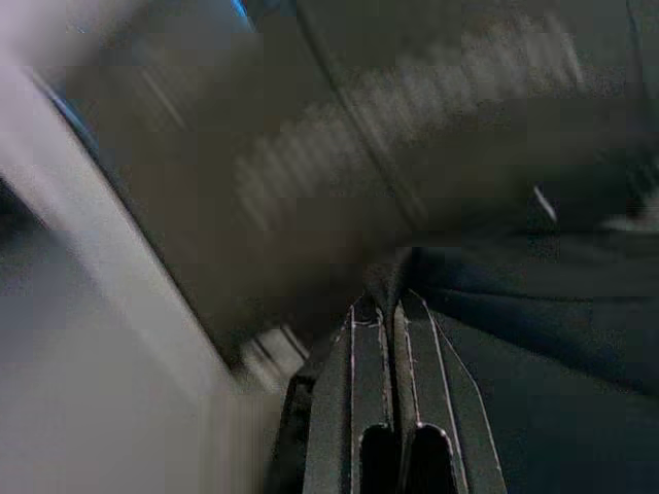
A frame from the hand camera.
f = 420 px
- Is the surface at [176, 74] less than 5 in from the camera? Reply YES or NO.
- NO
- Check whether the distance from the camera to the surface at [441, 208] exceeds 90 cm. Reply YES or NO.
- NO
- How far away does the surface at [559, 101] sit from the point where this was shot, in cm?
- 30.4 cm
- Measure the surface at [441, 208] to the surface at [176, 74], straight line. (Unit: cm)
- 23.9 cm
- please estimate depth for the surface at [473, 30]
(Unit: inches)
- 12.2 in
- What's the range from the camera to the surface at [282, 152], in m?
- 0.352 m
